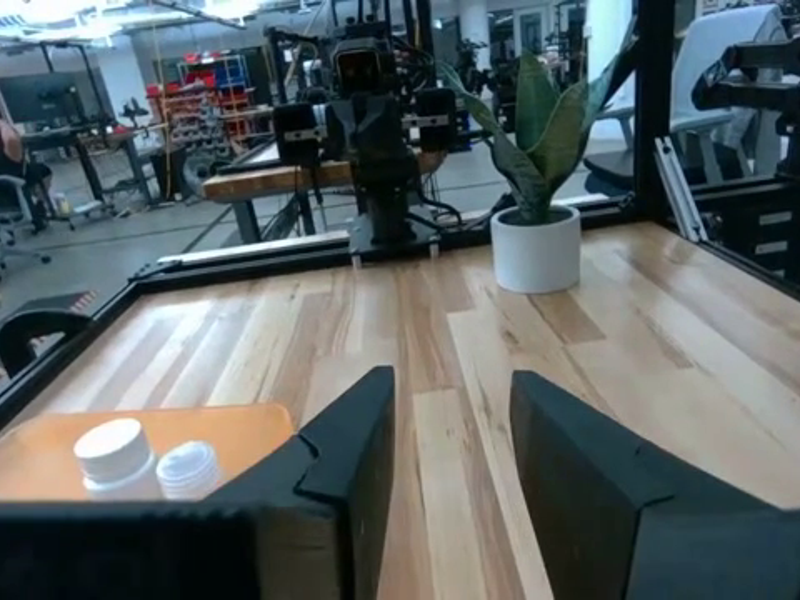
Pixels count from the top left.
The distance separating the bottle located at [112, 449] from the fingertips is 0.28 meters.
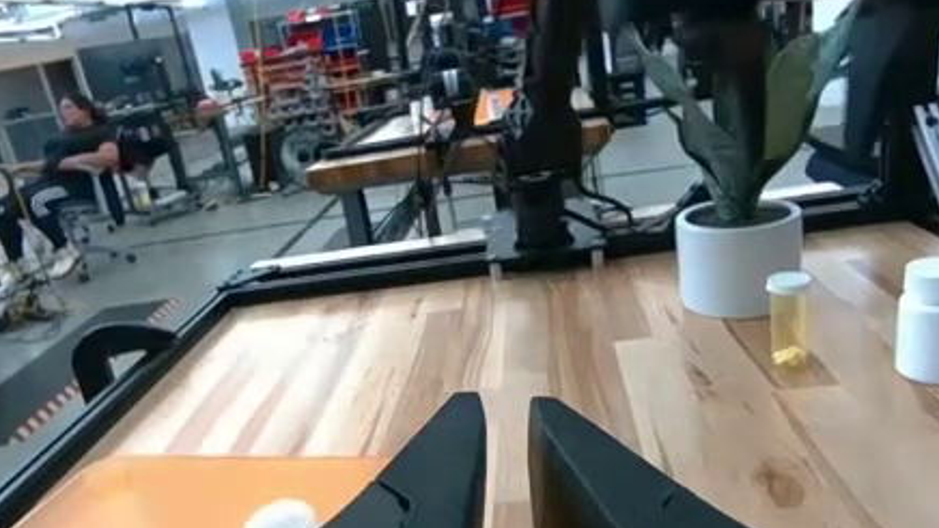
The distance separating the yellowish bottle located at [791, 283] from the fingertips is 0.41 meters.
